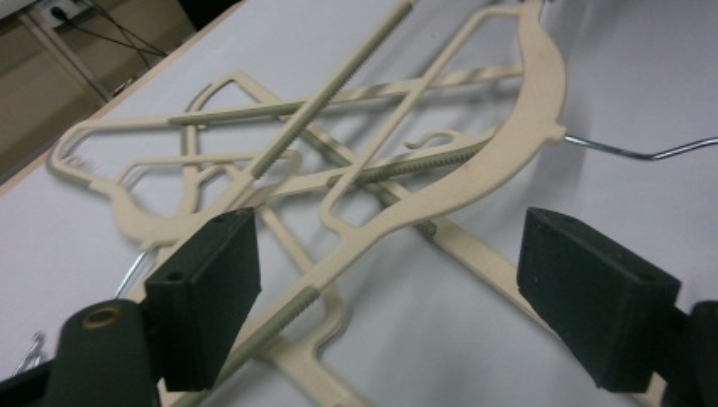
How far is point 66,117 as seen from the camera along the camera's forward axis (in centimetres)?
137.8

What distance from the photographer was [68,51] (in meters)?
1.330

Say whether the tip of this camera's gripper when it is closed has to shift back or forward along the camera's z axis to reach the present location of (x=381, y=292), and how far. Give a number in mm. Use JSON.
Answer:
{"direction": "forward", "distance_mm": 42}

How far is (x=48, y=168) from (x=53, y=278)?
0.491 ft

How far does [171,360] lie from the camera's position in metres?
0.069

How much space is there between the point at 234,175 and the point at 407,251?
0.130m

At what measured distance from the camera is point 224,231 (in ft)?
0.284

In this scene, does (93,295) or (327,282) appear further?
(93,295)

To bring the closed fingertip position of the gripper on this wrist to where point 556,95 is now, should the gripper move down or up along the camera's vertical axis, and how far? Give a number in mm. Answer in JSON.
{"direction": "up", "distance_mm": 54}

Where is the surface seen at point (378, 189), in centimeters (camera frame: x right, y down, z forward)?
(1.0, -0.7, 19.0)

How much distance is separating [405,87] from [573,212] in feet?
0.453

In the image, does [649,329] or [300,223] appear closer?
[649,329]

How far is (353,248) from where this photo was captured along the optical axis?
16.1cm

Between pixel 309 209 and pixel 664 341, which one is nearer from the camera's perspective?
pixel 664 341

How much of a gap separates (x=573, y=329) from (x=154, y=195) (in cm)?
26.0

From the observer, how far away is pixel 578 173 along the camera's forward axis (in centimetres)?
16.7

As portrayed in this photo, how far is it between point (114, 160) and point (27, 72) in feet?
4.568

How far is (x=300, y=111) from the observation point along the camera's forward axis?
237 mm

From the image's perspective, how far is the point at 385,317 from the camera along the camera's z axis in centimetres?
14.7

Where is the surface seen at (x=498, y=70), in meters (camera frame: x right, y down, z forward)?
(0.087, -0.083, 0.228)

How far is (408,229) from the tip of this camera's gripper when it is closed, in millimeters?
61

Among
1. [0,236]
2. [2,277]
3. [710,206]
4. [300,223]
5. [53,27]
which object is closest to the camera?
[710,206]

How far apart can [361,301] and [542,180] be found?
0.100 meters

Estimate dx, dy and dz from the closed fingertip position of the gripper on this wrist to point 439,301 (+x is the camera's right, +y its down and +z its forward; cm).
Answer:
(2.2, 3.1, 3.2)

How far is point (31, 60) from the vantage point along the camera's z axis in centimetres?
125.3

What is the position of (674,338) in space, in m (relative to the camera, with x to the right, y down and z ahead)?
(0.055, 0.023, 0.063)

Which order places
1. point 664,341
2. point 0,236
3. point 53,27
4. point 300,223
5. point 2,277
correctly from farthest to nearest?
point 53,27, point 0,236, point 2,277, point 300,223, point 664,341
